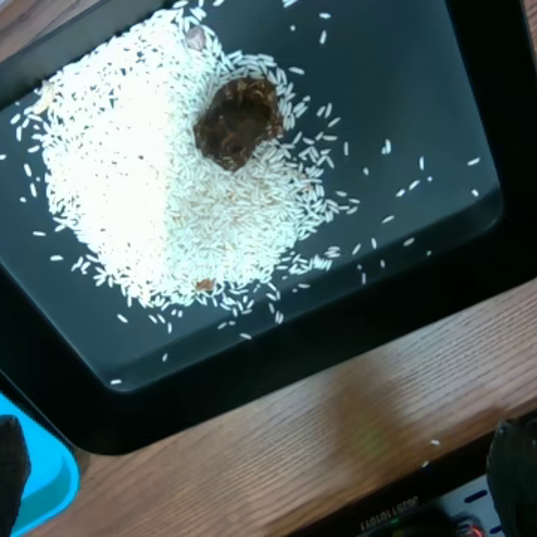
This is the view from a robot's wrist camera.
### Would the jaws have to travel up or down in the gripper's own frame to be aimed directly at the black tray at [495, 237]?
Down

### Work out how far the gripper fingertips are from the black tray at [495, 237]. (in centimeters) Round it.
About 21 cm

